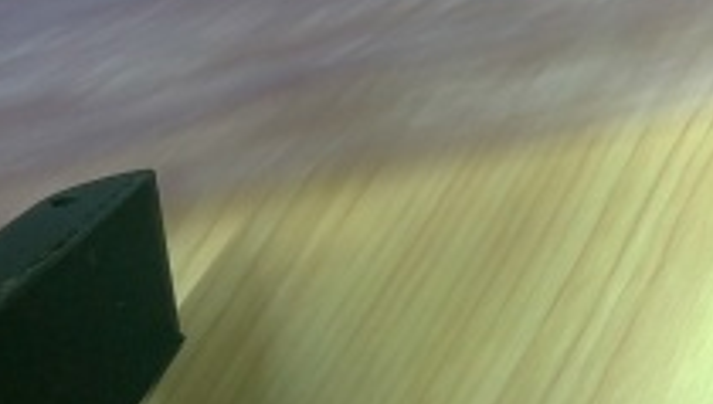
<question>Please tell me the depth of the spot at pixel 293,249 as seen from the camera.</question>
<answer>104mm.</answer>
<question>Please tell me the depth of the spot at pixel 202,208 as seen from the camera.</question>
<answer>108mm.</answer>
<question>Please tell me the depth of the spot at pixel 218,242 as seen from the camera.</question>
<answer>106mm.</answer>
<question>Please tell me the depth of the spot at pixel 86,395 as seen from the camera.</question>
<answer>75mm.</answer>
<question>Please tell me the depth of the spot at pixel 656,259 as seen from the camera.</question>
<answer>96mm.</answer>
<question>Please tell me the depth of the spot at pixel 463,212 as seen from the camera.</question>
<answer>103mm.</answer>
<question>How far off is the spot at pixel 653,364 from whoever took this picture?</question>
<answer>91mm.</answer>
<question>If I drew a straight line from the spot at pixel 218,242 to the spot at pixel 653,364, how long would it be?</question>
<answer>61mm.</answer>
